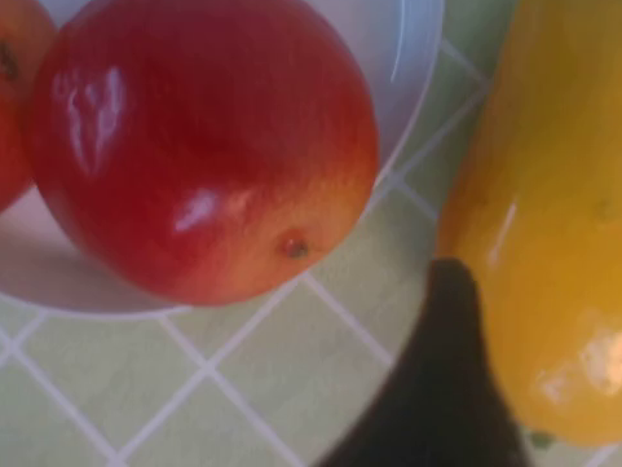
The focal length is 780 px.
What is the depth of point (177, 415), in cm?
23.3
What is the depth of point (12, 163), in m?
0.203
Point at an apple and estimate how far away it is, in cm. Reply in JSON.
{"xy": [204, 133], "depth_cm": 16.2}
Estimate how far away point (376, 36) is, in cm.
23.3
